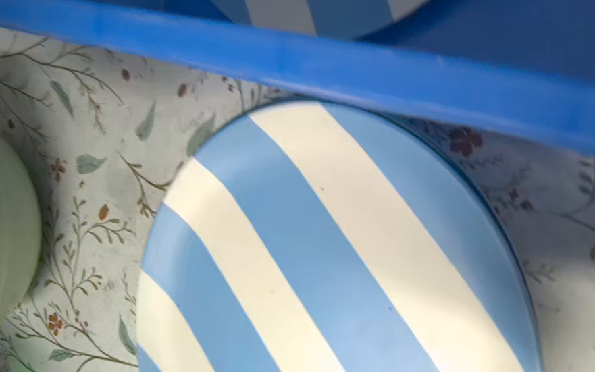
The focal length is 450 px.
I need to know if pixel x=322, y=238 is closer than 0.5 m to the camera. Yes
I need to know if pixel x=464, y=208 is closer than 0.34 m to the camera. Yes
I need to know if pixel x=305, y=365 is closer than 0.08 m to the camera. No
